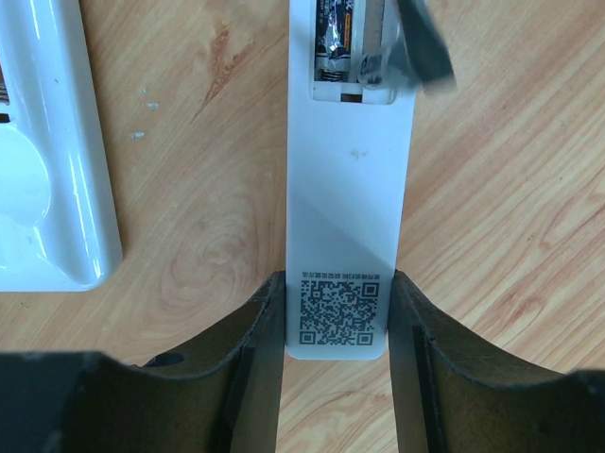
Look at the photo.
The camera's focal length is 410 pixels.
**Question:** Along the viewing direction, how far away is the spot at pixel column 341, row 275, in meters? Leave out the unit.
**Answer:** 0.13

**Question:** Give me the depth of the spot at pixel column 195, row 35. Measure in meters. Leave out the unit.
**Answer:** 0.13

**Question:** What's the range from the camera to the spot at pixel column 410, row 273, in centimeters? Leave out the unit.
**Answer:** 15

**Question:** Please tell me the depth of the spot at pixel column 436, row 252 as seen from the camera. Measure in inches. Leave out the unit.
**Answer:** 6

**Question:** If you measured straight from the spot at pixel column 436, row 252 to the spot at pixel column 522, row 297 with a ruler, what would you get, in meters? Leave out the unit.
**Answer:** 0.04

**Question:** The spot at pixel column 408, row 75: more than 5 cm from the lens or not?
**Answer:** yes

